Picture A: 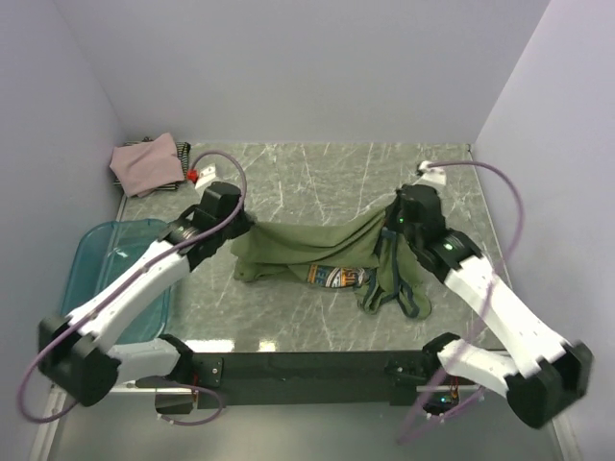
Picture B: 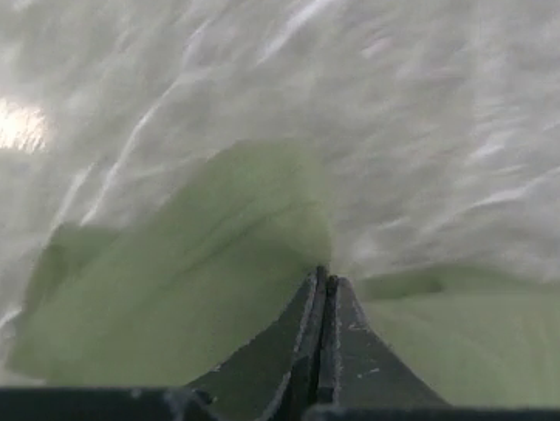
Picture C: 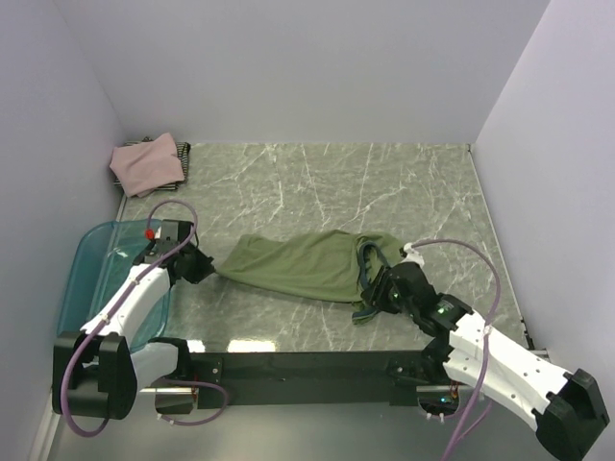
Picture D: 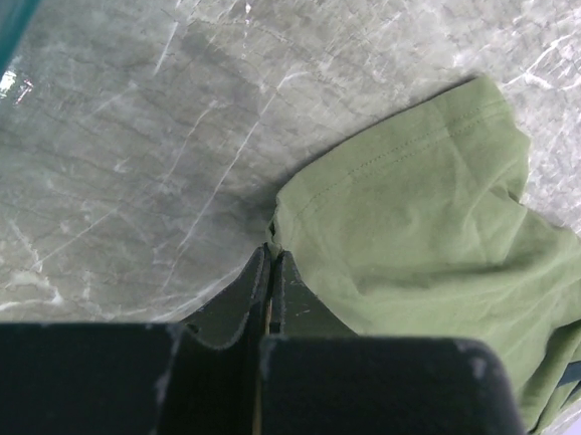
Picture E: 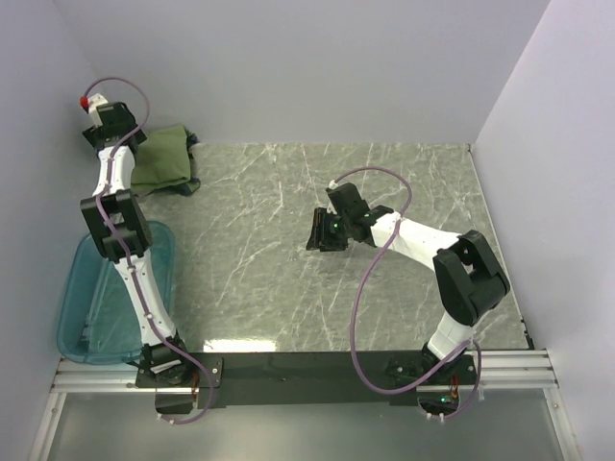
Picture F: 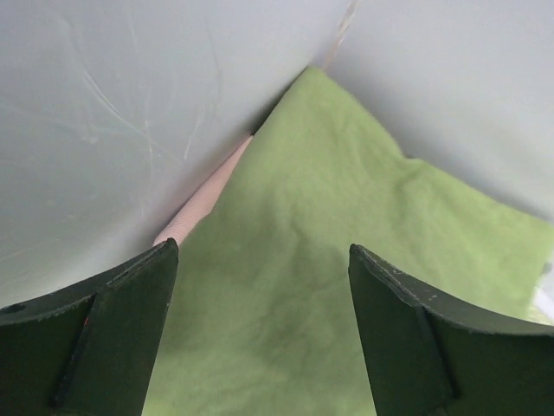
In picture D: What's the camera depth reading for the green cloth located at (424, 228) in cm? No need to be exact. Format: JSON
{"value_cm": 23}

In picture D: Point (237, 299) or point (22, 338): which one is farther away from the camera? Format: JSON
{"value": "point (237, 299)"}

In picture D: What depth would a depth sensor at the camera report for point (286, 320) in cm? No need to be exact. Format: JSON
{"value_cm": 8}

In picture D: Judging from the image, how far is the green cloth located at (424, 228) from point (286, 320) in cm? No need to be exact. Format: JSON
{"value_cm": 17}

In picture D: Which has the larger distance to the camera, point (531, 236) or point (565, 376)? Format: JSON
{"value": "point (565, 376)"}

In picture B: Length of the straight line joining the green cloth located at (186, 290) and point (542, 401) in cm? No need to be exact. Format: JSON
{"value_cm": 24}

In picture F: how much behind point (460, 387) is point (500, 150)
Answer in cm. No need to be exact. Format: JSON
{"value_cm": 14}

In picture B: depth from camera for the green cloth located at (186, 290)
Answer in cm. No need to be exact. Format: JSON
{"value_cm": 33}

